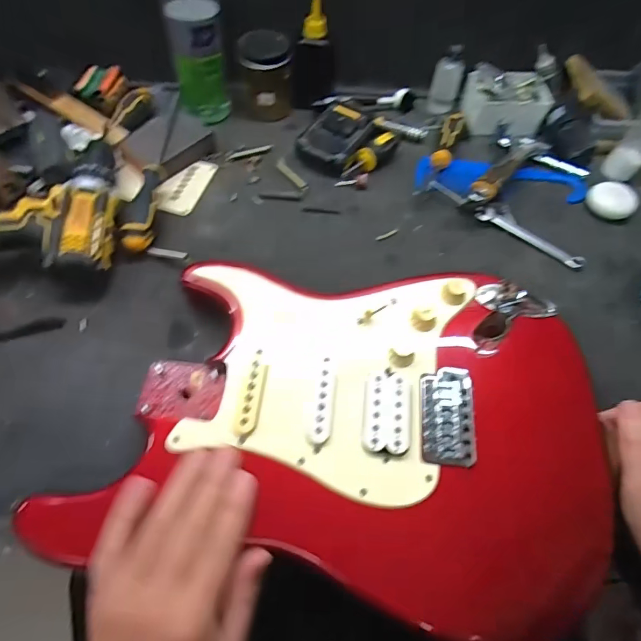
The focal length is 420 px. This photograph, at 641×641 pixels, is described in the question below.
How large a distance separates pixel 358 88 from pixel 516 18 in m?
0.230

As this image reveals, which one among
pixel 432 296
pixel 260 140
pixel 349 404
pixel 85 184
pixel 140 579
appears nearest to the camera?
pixel 140 579

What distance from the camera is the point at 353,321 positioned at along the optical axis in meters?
0.397

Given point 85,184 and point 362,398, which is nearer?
point 362,398

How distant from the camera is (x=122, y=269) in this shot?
45.3cm

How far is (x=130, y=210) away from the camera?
0.479 metres

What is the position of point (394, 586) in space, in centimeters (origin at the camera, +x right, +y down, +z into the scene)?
(5.3, 18.9, 29.9)

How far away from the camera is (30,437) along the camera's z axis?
1.249 feet

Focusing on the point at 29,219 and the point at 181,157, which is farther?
the point at 181,157

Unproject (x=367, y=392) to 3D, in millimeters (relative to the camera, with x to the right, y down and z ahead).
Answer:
(40, 60, 354)

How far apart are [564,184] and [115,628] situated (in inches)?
26.13

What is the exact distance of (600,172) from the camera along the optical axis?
591mm

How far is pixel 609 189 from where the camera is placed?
53.4 centimetres

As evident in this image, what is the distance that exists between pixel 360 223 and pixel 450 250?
0.114 m

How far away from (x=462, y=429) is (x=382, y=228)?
26.8 centimetres

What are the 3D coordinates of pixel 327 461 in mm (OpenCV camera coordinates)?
(5, 111, 331)

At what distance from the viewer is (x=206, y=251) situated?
475 millimetres

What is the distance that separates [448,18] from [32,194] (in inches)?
23.85

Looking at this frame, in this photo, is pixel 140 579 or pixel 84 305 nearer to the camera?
pixel 140 579

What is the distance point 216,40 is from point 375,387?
470 millimetres

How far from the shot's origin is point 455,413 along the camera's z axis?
1.151 ft

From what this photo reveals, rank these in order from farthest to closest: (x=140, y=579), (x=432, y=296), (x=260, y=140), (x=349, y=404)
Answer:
(x=260, y=140)
(x=432, y=296)
(x=349, y=404)
(x=140, y=579)

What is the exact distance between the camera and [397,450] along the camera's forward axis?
1.089 feet
